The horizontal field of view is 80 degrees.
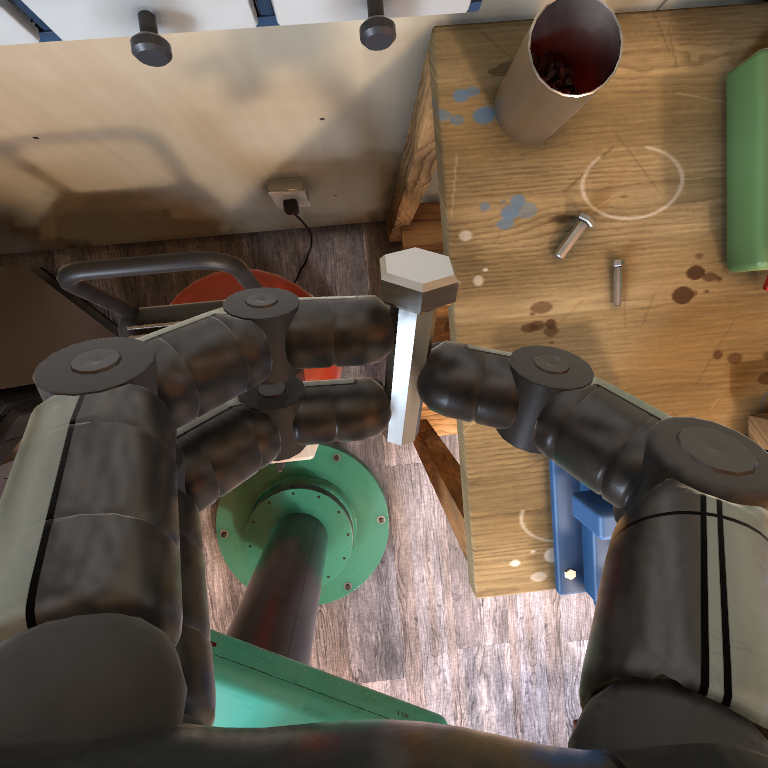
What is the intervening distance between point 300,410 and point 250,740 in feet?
0.25

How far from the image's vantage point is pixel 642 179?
517 mm

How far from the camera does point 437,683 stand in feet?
5.16

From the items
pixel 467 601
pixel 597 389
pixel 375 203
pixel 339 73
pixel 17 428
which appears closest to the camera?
pixel 597 389

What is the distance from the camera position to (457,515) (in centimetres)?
63.9

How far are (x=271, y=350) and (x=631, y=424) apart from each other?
72 millimetres

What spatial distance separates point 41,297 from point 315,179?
81.0cm

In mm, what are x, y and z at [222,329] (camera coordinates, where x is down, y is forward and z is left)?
(-10, 87, 31)

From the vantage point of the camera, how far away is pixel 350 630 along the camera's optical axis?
1532mm

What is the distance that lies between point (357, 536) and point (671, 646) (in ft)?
4.83

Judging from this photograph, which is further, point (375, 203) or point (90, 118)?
point (375, 203)

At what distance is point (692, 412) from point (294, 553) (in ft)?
2.89

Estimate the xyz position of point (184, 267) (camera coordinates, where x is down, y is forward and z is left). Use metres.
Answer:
(-0.132, 0.517, 0.225)

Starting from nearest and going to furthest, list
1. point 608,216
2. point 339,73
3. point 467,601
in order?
1. point 608,216
2. point 339,73
3. point 467,601

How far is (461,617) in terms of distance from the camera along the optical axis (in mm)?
1546

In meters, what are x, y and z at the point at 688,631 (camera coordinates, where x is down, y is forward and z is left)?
(0.028, 0.052, -0.034)

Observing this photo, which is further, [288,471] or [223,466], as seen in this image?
[288,471]

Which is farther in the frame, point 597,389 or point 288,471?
point 288,471

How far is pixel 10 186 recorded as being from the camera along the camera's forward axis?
828 millimetres

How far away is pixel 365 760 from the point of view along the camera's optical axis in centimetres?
3.2

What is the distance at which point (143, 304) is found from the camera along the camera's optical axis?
1373 mm

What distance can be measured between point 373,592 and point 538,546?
1098 millimetres

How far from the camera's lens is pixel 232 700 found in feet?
1.99
